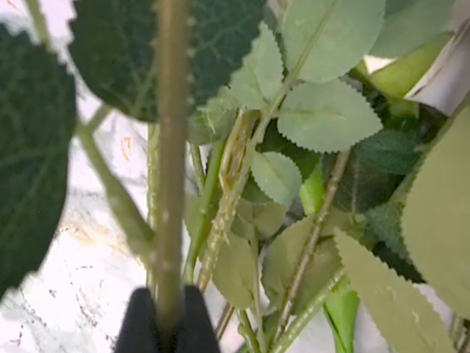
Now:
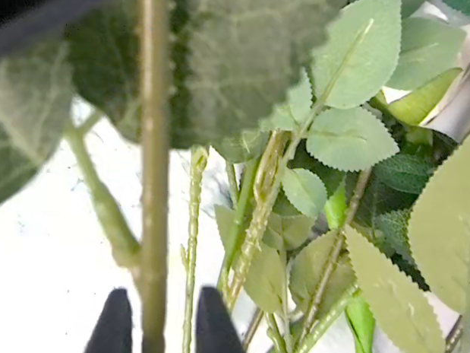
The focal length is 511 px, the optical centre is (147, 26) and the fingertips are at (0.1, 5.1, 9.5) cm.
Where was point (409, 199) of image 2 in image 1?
[394, 181]
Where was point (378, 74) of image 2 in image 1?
[359, 41]
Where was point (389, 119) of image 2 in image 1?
[370, 91]
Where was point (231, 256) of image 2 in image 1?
[198, 248]
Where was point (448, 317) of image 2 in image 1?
[446, 314]
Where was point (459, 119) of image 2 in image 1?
[450, 90]
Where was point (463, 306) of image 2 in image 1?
out of view
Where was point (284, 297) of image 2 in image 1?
[256, 291]
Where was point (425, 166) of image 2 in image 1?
[411, 143]
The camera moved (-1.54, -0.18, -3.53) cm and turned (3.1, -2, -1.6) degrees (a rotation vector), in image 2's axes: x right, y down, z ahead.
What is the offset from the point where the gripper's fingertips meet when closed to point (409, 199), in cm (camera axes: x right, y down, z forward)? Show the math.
In image 1: (394, 181)
Lens distortion: small, but non-square pixels can throw off triangulation
Estimated depth ≈ 24.4 cm
Right of the camera ≈ 12.5 cm
Down from the camera ≈ 7.7 cm
Offset = (right, down, depth) − fingertips = (12.5, 7.7, 24.4) − (0.1, 5.1, 9.5) = (12.4, 2.6, 14.9) cm
Is that point where the fingertips would close? no
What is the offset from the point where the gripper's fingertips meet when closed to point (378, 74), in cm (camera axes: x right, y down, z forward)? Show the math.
In image 1: (359, 41)
Lens distortion: small
With the camera's turn undone = (359, 41) rotated by (-3.1, 2, 1.6) degrees = (380, 75)
Disparity in x = 380 − 378 = 2 px, too small to triangulate
Estimated depth ≈ 21.9 cm
Right of the camera ≈ 9.9 cm
Down from the camera ≈ 1.9 cm
Offset = (right, down, depth) − fingertips = (9.9, 1.9, 21.9) − (0.1, 5.1, 9.5) = (9.8, -3.2, 12.4) cm
Is that point where the fingertips would close? no
